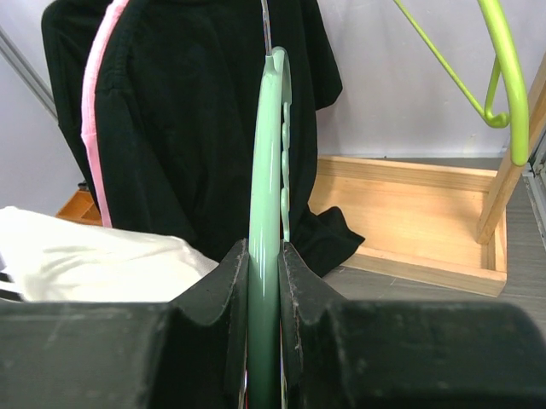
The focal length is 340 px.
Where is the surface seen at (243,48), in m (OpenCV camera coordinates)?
(-0.034, -0.217, 0.453)

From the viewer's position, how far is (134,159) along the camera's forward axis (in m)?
0.348

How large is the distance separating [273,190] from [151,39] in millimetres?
297

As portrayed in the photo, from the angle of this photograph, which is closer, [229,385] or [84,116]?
[229,385]

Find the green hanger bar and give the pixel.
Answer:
[264,170]

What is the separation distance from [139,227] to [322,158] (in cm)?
47.8

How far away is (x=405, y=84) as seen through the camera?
0.669 m

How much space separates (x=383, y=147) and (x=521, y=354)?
826mm

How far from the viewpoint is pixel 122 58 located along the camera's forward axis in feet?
1.059

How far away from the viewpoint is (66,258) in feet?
0.897

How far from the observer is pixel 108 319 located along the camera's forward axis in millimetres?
33

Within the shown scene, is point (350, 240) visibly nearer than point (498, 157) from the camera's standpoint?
Yes

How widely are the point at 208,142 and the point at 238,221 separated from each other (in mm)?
124

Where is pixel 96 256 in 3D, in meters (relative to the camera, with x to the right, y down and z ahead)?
(-0.149, 0.042, 0.289)

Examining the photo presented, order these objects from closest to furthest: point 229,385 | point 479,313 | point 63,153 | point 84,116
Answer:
point 479,313 → point 229,385 → point 84,116 → point 63,153

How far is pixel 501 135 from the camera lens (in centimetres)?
70.3

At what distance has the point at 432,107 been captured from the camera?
0.692 m

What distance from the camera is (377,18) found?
59.0 cm
